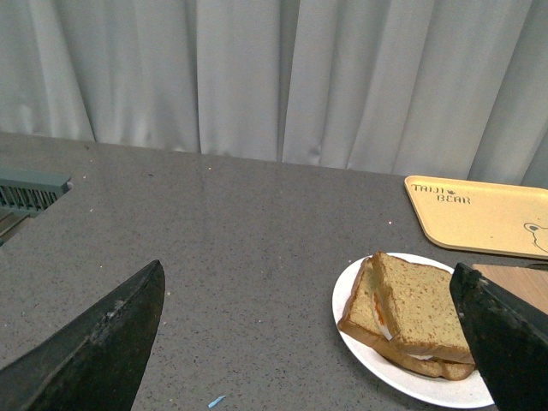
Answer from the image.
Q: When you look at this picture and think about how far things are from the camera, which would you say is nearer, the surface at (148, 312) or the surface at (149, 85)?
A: surface at (148, 312)
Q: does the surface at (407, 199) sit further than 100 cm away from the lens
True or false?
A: False.
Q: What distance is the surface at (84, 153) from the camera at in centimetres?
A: 75.3
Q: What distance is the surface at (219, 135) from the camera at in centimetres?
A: 74.6
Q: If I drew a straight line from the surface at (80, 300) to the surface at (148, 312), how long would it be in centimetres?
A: 38.7
